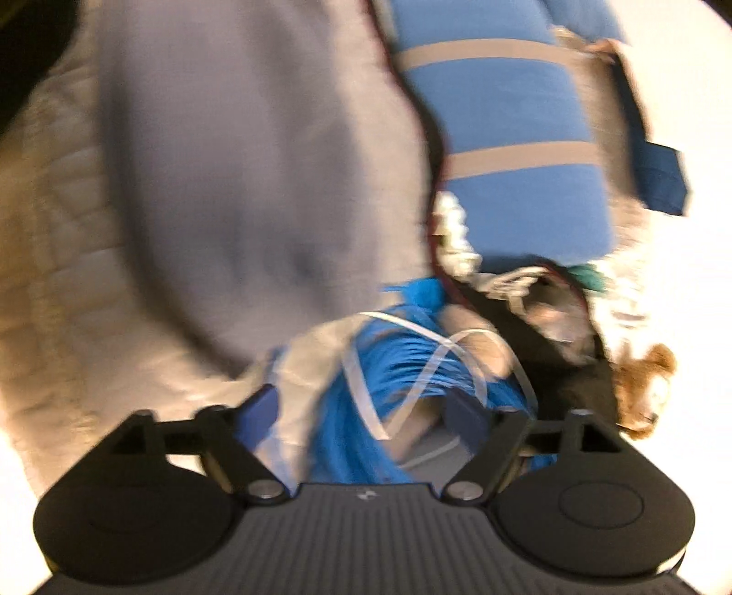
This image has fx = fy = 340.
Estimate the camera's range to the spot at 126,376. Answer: About 135 millimetres.
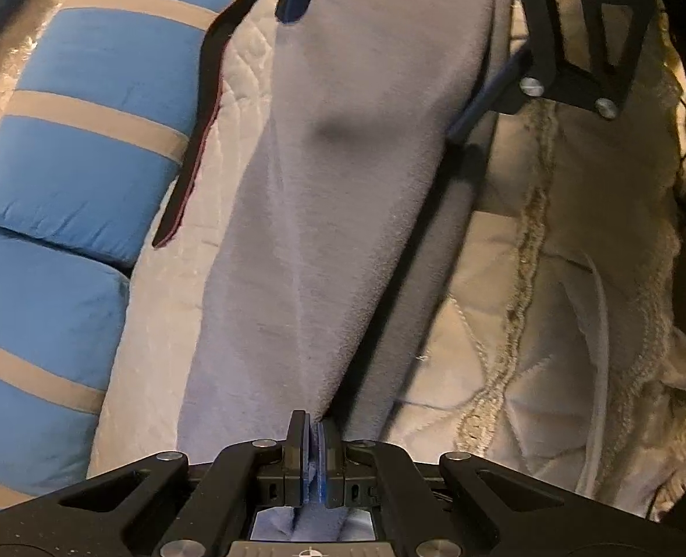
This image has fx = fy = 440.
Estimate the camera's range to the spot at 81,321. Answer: About 529 millimetres.
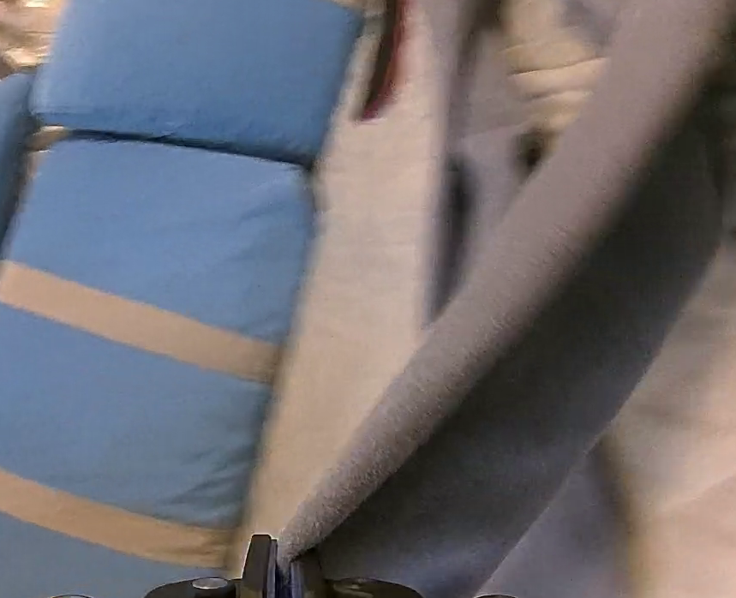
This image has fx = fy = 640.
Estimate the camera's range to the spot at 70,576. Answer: About 558 millimetres.
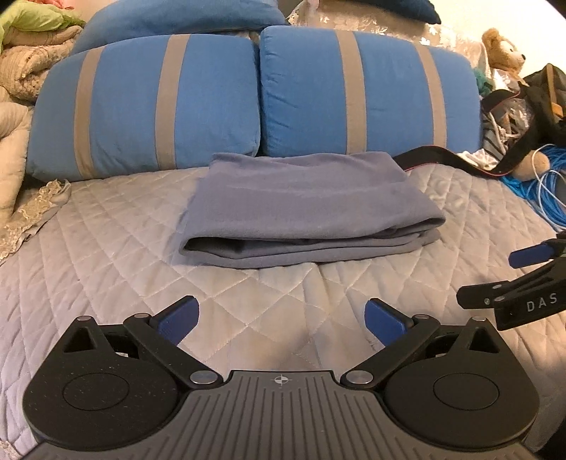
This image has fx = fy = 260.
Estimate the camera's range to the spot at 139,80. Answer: About 421 millimetres.
